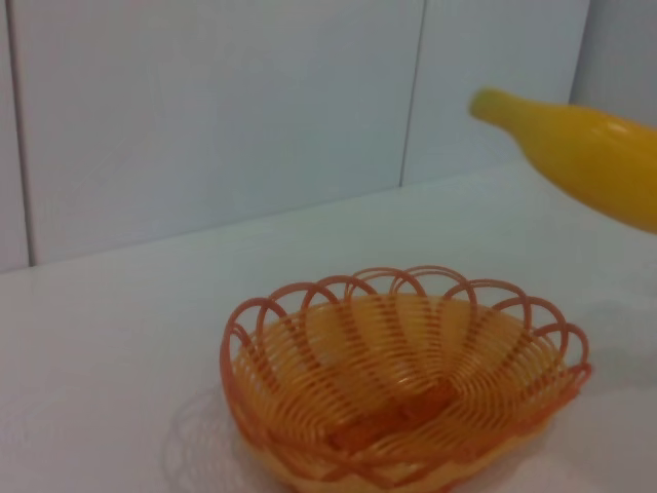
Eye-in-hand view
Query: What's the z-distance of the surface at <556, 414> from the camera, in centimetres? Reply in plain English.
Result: Estimated at 31.4 cm.
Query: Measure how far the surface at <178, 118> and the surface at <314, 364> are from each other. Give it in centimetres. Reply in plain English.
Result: They're about 24.0 cm apart.
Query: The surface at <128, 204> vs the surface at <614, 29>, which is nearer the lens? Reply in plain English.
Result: That's the surface at <128, 204>.
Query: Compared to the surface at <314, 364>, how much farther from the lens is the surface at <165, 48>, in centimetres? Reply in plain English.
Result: Something like 13.3 cm.
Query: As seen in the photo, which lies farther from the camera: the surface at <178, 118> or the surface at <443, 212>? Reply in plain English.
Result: I think the surface at <443, 212>.
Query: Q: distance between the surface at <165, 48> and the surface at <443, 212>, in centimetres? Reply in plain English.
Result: Straight line: 30.8 cm.
